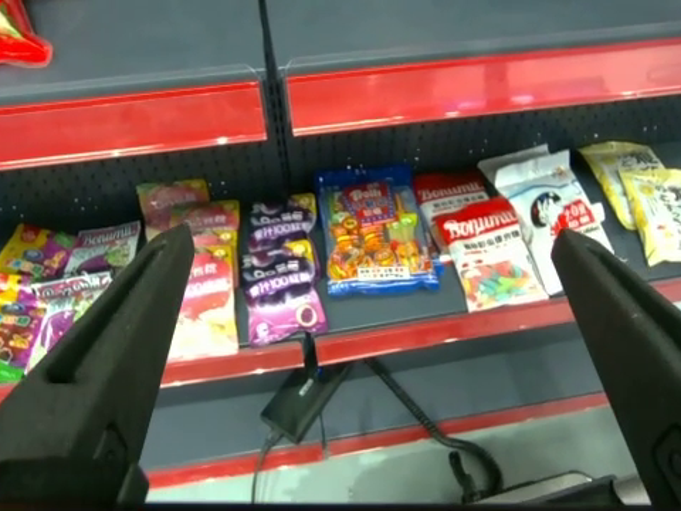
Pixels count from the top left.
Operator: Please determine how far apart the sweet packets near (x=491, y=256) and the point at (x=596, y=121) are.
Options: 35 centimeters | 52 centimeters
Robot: 35 centimeters
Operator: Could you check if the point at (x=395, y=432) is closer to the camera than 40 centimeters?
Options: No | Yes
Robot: No
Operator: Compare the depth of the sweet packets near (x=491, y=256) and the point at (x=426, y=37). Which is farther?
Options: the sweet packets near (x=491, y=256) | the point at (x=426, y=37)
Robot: the sweet packets near (x=491, y=256)
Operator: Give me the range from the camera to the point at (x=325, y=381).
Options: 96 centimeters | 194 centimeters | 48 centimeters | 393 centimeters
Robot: 96 centimeters
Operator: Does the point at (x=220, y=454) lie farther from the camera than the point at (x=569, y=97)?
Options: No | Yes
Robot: Yes
